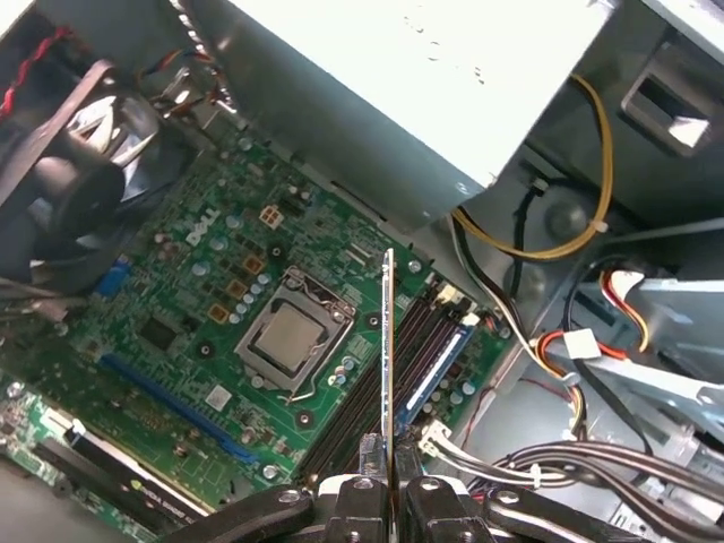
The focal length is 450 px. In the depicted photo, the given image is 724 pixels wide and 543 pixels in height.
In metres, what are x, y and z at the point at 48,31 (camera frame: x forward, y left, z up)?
(0.134, 0.094, 0.075)

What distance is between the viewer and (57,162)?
0.528 feet

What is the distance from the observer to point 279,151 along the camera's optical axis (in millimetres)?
291

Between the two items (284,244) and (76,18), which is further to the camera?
(284,244)

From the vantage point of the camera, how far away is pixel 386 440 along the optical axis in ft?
0.45

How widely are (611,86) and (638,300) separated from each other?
0.12m

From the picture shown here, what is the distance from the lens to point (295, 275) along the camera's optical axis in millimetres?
278

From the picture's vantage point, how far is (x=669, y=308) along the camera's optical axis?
0.24 m

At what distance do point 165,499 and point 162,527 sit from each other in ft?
0.27

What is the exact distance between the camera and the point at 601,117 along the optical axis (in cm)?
21.8

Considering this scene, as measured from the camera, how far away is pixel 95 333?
0.896ft

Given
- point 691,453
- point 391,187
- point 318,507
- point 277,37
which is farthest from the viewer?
point 691,453

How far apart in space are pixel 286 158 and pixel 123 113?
113 mm

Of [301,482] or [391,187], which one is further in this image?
[301,482]

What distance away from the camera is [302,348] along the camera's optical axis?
0.905 feet

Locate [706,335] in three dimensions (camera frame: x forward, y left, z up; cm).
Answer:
(23.5, -18.4, -3.1)

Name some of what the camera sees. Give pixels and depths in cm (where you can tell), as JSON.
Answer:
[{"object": "motherboard", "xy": [182, 284], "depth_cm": 27.7}, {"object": "loose cables", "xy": [531, 256]}]

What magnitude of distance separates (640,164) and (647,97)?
0.10 meters
